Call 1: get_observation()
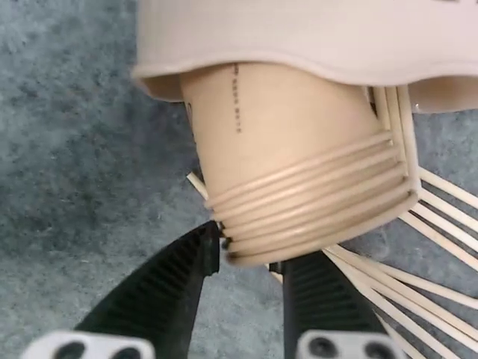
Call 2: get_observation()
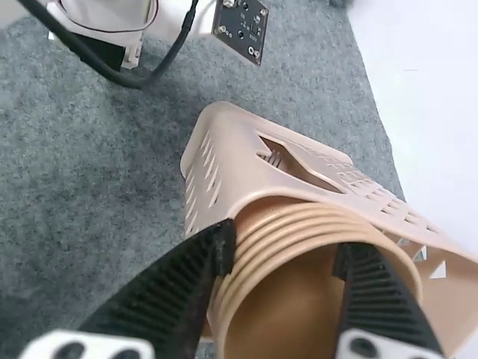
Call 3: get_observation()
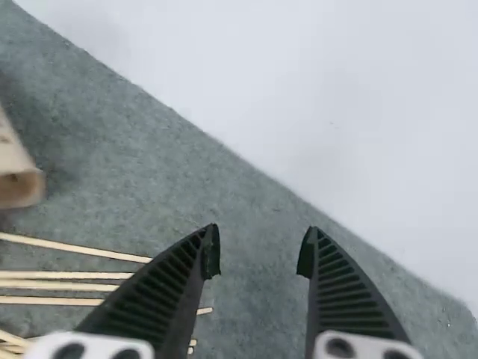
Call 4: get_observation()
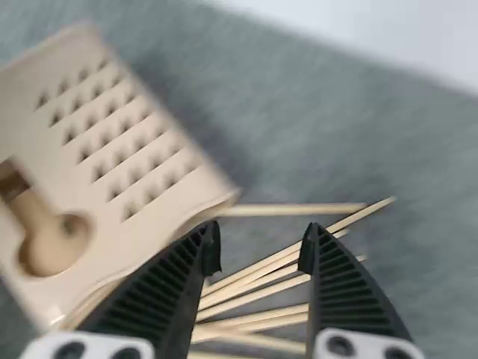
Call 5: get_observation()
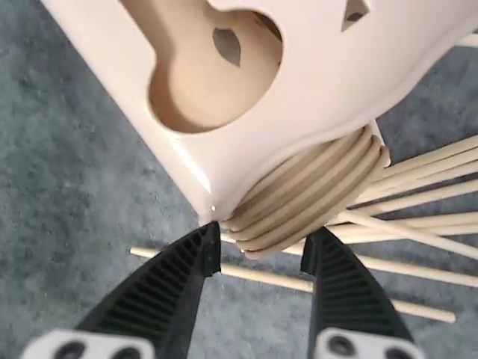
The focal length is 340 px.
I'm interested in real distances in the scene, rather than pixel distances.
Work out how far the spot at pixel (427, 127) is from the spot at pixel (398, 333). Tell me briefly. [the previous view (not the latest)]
Roughly 273 mm.

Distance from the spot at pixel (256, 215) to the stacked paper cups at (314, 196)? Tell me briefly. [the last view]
Best guess: 24 mm.

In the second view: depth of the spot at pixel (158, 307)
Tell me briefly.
Its depth is about 89 mm.

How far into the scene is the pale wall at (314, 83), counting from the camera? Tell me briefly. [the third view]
Somewhere near 381 mm.

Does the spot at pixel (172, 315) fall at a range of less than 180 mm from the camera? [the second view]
Yes

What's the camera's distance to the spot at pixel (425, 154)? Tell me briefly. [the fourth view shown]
298 mm from the camera.

